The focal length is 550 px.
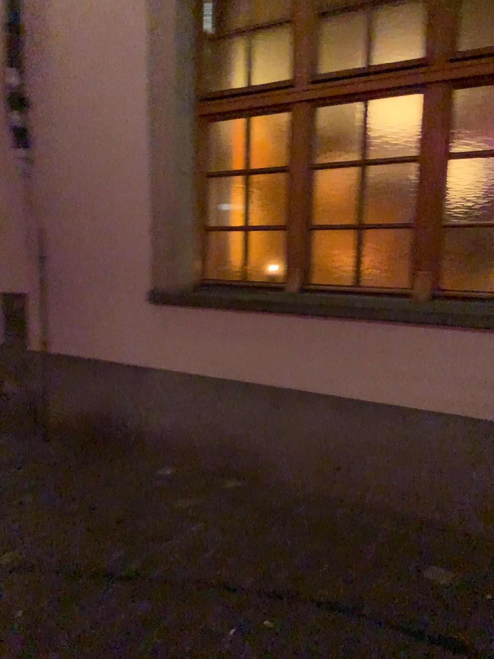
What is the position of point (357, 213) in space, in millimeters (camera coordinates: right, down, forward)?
(566, -550, 2766)

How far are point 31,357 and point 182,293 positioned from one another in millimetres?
1298

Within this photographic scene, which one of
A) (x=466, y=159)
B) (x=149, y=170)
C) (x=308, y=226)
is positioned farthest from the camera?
(x=149, y=170)

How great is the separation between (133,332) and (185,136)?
123 cm

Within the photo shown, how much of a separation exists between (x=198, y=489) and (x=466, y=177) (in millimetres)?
2075

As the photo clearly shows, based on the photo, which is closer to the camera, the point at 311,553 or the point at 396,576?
the point at 396,576

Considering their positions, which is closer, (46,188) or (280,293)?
(280,293)

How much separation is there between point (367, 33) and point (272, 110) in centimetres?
66

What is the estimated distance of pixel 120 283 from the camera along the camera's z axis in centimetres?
347

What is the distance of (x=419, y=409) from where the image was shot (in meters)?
2.53

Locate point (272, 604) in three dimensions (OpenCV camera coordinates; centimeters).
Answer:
(10, 102, 196)

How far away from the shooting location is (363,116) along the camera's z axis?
2805mm

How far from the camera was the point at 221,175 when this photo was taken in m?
3.26

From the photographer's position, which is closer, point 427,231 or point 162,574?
point 162,574

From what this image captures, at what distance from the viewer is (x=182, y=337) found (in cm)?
325

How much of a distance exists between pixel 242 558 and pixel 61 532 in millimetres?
879

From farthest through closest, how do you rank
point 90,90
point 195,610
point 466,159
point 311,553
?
point 90,90 → point 466,159 → point 311,553 → point 195,610

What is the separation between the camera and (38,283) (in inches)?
146

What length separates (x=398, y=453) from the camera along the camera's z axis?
2598mm

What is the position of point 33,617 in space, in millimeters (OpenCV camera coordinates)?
(-748, 1040, 1921)

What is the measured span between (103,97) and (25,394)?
6.69 feet

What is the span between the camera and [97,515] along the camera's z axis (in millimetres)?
2693

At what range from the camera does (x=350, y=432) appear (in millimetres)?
2717
